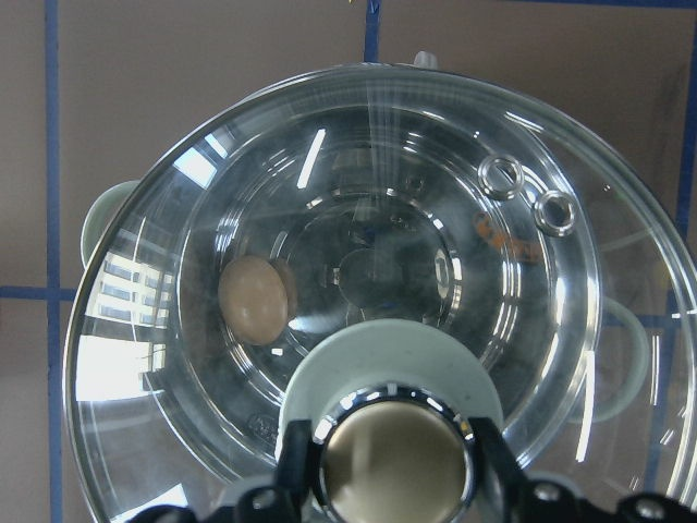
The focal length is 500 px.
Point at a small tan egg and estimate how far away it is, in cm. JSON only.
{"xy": [253, 299], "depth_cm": 30.0}
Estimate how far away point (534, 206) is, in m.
0.239
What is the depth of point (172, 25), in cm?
37.5
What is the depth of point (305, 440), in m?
0.141
